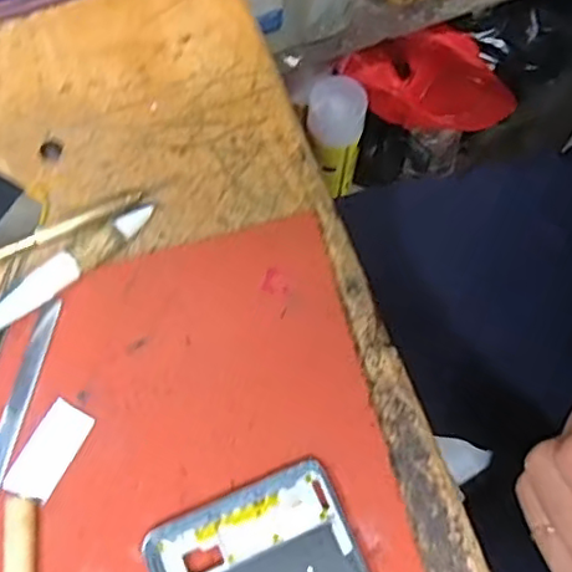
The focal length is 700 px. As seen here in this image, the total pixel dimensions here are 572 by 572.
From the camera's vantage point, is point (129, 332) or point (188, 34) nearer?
point (129, 332)

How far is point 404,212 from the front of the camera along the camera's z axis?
1.333 ft

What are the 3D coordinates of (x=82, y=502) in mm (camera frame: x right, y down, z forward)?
(-80, 85, 278)

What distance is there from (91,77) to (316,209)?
13.1cm

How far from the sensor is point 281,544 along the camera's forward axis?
26.8cm

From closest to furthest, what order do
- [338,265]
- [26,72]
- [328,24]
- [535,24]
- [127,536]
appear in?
[127,536] < [338,265] < [26,72] < [328,24] < [535,24]

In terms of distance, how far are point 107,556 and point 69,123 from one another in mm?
196

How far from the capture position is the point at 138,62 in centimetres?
34.4

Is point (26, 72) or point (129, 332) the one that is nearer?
point (129, 332)

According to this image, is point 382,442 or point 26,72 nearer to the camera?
point 382,442

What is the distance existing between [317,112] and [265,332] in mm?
496

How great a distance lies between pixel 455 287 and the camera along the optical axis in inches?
15.33

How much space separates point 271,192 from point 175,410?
108mm

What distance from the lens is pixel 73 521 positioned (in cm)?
27.6

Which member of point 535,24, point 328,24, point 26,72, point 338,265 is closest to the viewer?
point 338,265

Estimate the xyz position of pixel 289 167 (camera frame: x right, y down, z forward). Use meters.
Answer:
(0.001, -0.056, 0.327)

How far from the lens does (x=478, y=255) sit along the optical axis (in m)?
0.39

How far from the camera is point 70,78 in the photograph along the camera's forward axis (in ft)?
1.12

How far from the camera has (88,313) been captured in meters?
0.30

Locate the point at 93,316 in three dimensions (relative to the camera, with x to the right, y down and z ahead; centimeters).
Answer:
(-8.2, 1.3, 30.0)

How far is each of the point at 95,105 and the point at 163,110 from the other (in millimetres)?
34

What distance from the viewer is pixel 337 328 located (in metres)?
0.30

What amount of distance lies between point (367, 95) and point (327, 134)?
6.0cm
